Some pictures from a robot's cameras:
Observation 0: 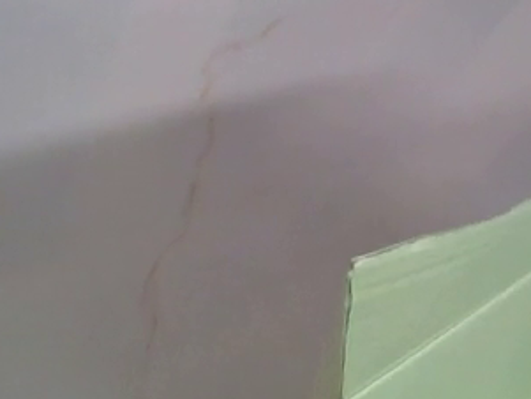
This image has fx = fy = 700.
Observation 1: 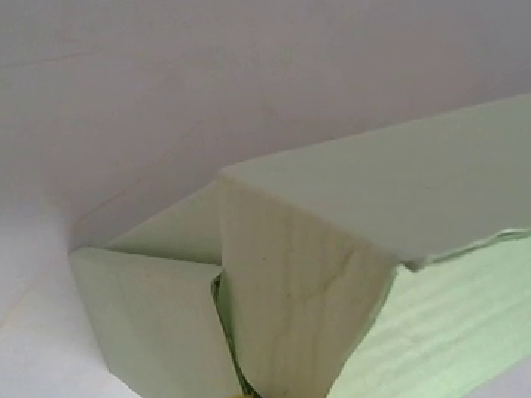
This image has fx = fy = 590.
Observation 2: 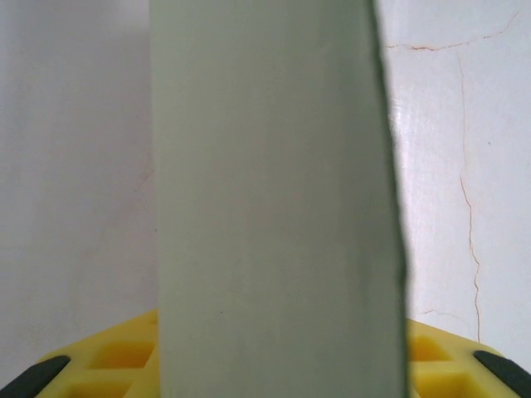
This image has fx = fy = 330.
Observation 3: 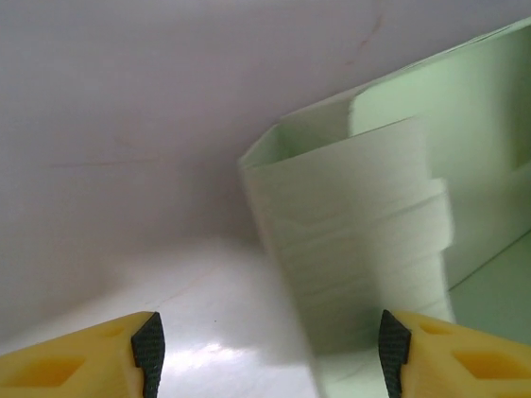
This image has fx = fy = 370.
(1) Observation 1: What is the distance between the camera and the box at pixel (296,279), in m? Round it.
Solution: I'd estimate 0.07m.
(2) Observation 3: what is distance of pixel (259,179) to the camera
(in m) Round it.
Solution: About 0.08m.
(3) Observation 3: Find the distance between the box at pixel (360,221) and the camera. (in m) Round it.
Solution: Roughly 0.09m from the viewpoint.
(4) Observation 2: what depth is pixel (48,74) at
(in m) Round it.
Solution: Estimated at 0.16m.
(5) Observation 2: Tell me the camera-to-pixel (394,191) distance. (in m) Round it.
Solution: About 0.17m.
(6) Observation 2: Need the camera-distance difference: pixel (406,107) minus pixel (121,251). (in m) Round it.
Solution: The gap is 0.03m.
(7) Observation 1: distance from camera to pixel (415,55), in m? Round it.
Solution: Depth: 0.25m.
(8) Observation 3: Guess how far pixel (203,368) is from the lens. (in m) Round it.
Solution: Around 0.12m.
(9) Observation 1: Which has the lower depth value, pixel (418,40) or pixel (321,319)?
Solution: Looks like pixel (321,319).
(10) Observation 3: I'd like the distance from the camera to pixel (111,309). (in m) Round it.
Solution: 0.11m.
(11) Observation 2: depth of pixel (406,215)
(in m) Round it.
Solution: Looks like 0.17m.
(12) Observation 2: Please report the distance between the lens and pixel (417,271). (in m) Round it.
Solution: Close to 0.17m.
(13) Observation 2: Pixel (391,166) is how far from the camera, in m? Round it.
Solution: About 0.17m.
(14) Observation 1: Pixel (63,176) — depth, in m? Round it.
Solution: About 0.17m from the camera.
